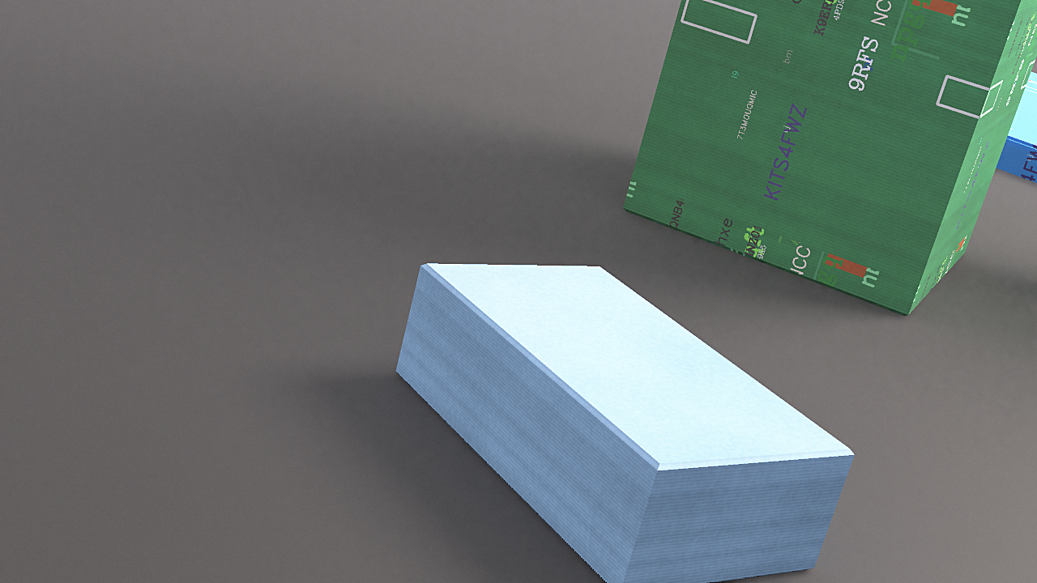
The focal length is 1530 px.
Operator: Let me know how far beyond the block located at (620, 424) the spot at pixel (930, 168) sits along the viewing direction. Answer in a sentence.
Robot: The extra depth of the spot at pixel (930, 168) over the block located at (620, 424) is 124mm.
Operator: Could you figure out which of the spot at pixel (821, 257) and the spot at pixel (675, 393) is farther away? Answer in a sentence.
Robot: Between the spot at pixel (821, 257) and the spot at pixel (675, 393), the one lying at greater depth is the spot at pixel (821, 257).
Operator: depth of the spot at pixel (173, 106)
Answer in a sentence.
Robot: The image puts the spot at pixel (173, 106) at a depth of 339mm.
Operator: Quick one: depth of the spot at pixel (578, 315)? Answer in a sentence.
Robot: The z-distance from the camera to the spot at pixel (578, 315) is 224mm.
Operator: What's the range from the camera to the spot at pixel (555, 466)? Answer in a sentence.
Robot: The spot at pixel (555, 466) sits 200mm from the camera.
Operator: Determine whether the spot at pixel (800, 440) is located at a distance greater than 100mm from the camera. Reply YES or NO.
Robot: YES
